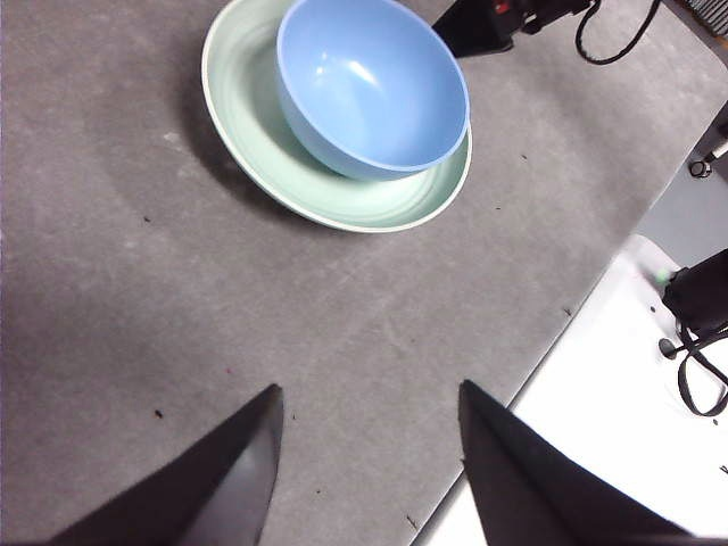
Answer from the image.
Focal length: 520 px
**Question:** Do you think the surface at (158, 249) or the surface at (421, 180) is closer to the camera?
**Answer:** The surface at (158, 249)

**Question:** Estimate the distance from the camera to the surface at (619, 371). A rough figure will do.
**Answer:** Approximately 427 millimeters

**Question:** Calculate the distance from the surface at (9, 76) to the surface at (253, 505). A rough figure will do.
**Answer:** Approximately 359 millimeters

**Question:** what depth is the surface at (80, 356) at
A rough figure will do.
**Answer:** Approximately 279 millimeters

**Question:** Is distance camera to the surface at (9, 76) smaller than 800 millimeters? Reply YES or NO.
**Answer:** YES

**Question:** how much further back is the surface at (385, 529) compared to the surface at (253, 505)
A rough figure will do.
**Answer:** Approximately 203 millimeters

